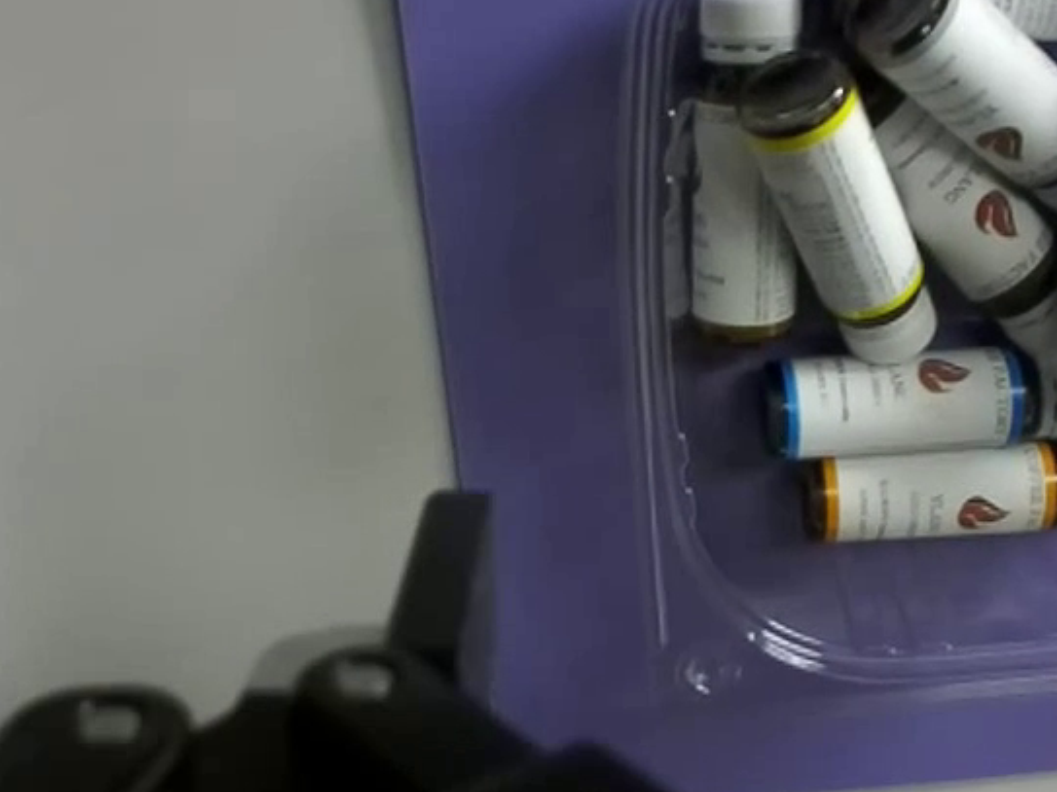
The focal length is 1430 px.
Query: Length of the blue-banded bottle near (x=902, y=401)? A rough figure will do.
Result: around 67 mm
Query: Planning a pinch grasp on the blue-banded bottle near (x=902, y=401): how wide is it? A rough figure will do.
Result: around 23 mm
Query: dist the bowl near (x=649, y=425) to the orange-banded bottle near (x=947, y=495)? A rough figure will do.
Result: around 75 mm
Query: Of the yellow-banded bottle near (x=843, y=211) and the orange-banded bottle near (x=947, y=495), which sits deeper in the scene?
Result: the orange-banded bottle
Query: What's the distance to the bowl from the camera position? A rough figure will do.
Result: around 358 mm
